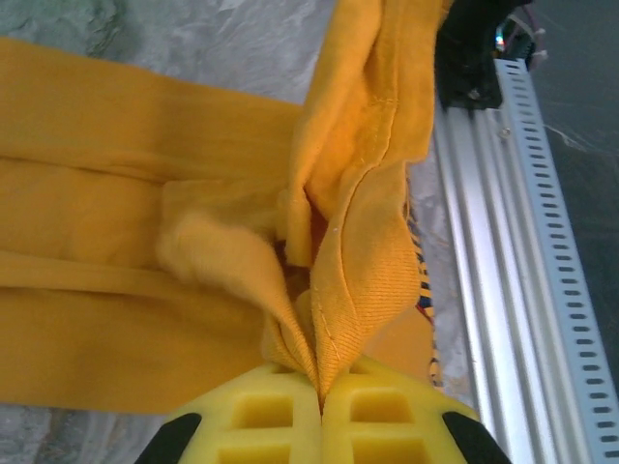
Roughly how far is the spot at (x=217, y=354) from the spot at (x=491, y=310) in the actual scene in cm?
Approx. 23.0 cm
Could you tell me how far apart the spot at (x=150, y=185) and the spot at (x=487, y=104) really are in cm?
Approx. 34.1 cm
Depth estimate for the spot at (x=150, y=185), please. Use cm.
Approx. 29.6 cm
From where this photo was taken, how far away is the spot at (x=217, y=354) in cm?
Approx. 25.8 cm
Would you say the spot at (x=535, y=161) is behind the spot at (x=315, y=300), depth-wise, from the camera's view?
Yes
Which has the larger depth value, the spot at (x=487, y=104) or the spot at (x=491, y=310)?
The spot at (x=487, y=104)
